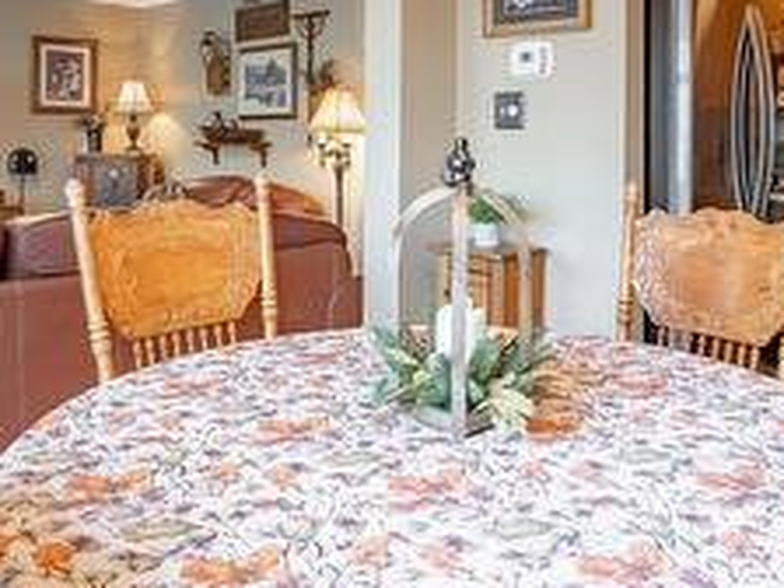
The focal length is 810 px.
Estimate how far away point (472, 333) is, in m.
1.119
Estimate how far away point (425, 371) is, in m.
1.095
